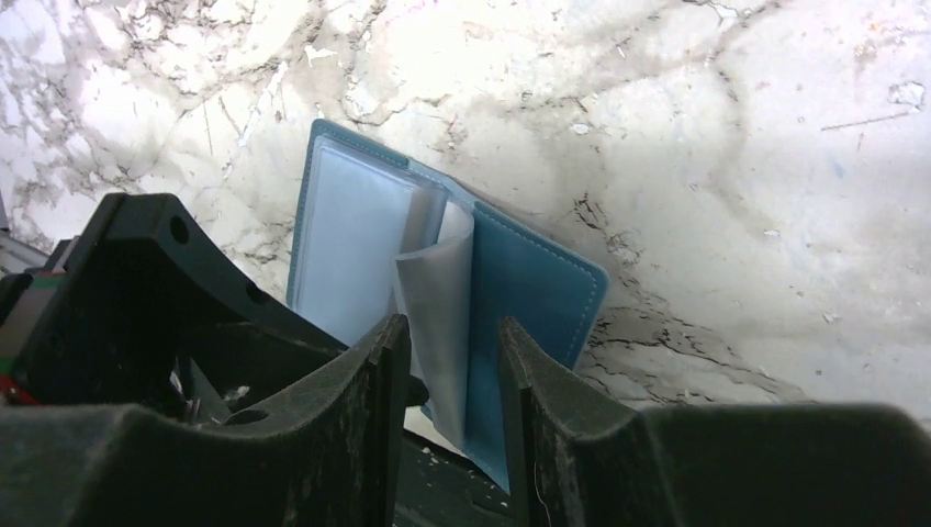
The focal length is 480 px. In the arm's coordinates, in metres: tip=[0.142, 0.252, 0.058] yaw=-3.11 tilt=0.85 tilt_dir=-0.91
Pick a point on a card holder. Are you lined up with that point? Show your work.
Card holder: pixel (483, 271)
Where the gripper would land if it went straight down: (496, 304)
Gap right in the picture ≈ -0.006 m
Gap up in the picture ≈ 0.011 m
Picture right, in the arm's axes = (cos(yaw), sin(yaw)) = (cos(-3.11), sin(-3.11)) = (-1.000, -0.032)
Picture up, in the arm's axes = (-sin(yaw), cos(yaw)) = (0.032, -1.000)
Move = gap right × picture right + gap up × picture up = -0.006 × (-1.000, -0.032) + 0.011 × (0.032, -1.000) = (0.006, -0.011) m
New position = tip + move = (0.142, 0.252) + (0.006, -0.011) = (0.148, 0.241) m
Length of the move = √(0.006² + (-0.011)²) = 0.013 m
Lined up (within 0.02 m)? 0.013 < 0.02, so yes
